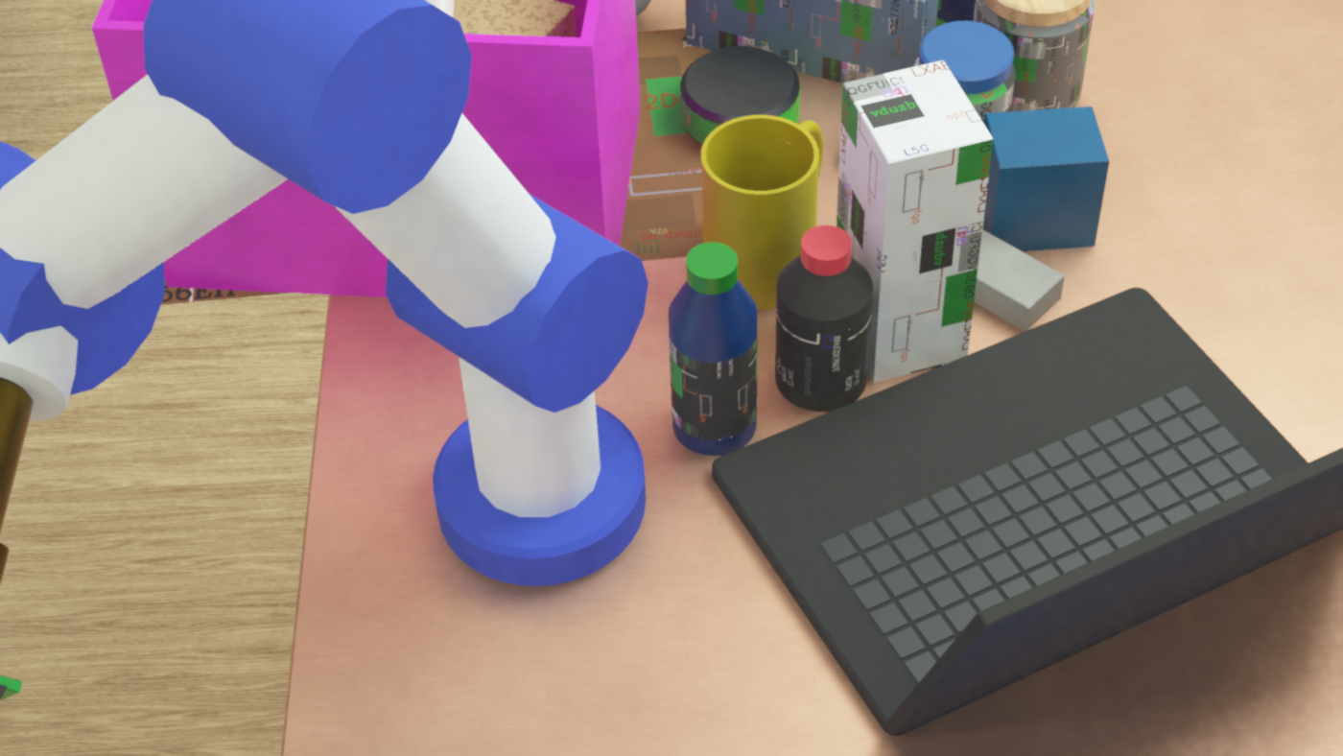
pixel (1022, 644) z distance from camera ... 1.1 m
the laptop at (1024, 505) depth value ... 1.2 m
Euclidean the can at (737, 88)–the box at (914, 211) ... 0.3 m
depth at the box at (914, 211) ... 1.2 m
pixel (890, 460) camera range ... 1.3 m
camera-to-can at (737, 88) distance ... 1.5 m
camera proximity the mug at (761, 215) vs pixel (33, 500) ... The mug at (761, 215)
